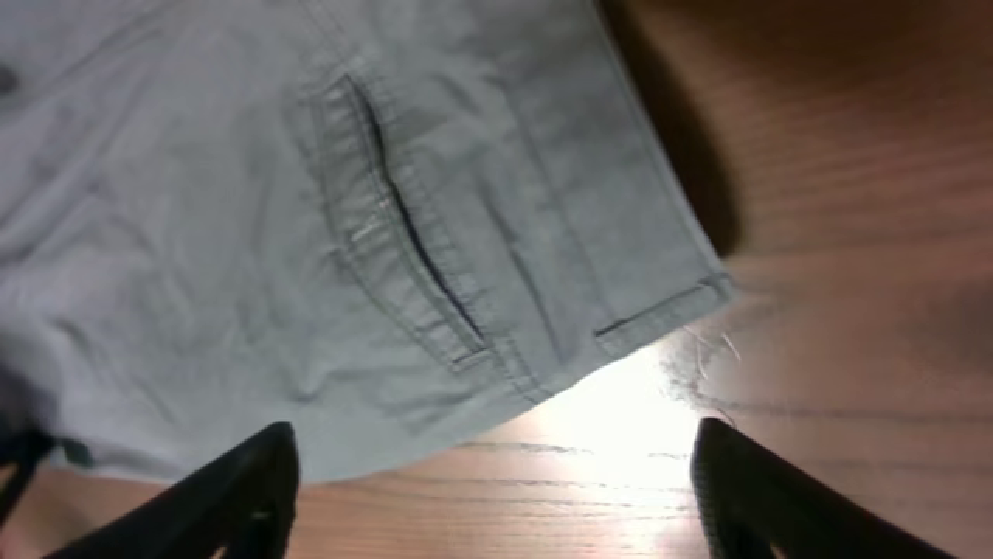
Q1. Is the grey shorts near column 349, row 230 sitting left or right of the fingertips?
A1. Left

